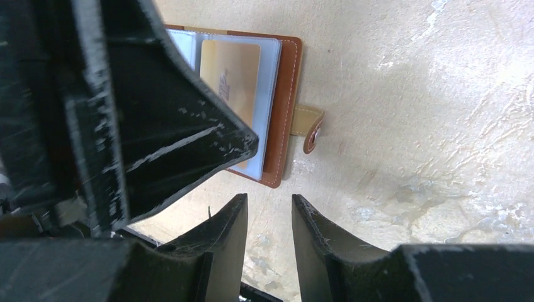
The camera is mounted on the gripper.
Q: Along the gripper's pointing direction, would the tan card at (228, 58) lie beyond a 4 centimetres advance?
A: Yep.
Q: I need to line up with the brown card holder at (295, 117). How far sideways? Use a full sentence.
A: The lateral shift required before the jaws line up with the brown card holder at (295, 117) is 1.9 centimetres right.
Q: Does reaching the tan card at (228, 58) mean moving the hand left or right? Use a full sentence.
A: To grasp the tan card at (228, 58), the jaws have to slide left.
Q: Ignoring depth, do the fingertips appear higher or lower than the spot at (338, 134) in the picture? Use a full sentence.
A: The fingertips are lower in the picture.
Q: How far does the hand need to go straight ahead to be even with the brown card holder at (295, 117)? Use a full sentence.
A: Moving straight along its axis, the tool tip reaches the level of the brown card holder at (295, 117) after 6.8 centimetres.
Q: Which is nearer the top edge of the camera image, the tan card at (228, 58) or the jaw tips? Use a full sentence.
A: The tan card at (228, 58) is closer to the top edge than the jaw tips.
